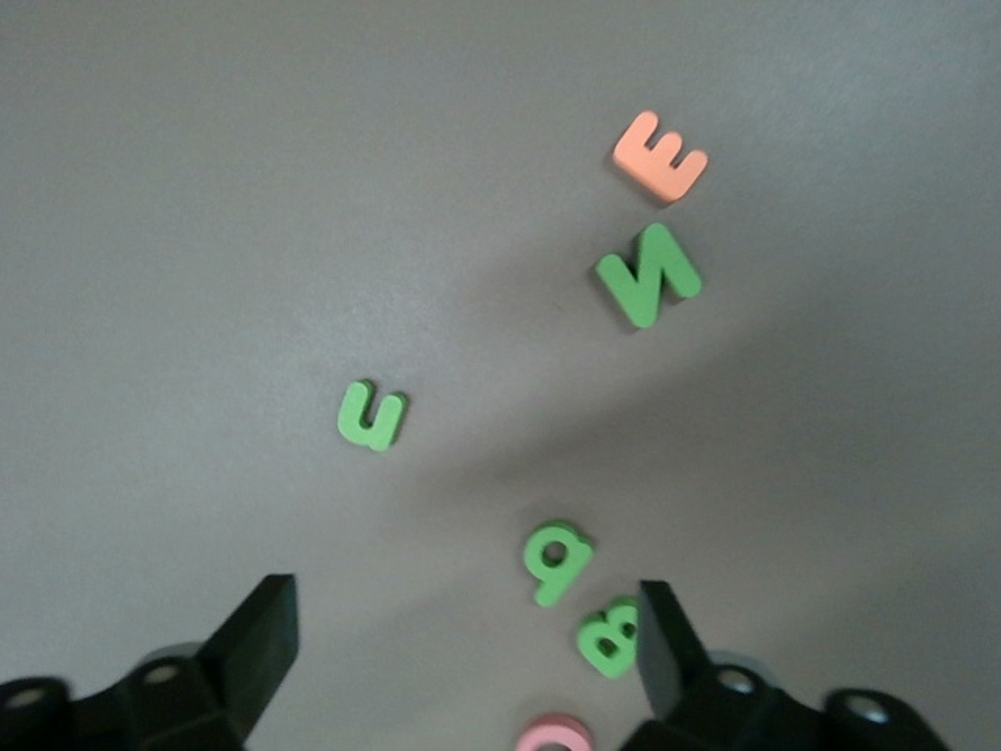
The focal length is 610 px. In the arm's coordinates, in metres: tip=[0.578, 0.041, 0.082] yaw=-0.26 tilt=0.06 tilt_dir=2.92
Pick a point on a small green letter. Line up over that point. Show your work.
Small green letter: at (554, 570)
Where the gripper would land: (493, 512)
Error right in the image ≈ 0.026 m
Error up in the image ≈ -0.023 m
Image right, in the arm's axes = (cos(yaw), sin(yaw)) = (cos(-0.26), sin(-0.26)) = (0.966, -0.257)
Image up, in the arm's axes = (-sin(yaw), cos(yaw)) = (0.257, 0.966)
Move = error right × image right + error up × image up = 0.026 × (0.966, -0.257) + (-0.023) × (0.257, 0.966) = (0.019, -0.029) m
Target = tip + move = (0.578, 0.041) + (0.019, -0.029) = (0.597, 0.012) m
Length of the move = √(0.019² + (-0.029)²) = 0.035 m
Lined up before moving (within 0.02 m)? 0.035 ≥ 0.02, so no
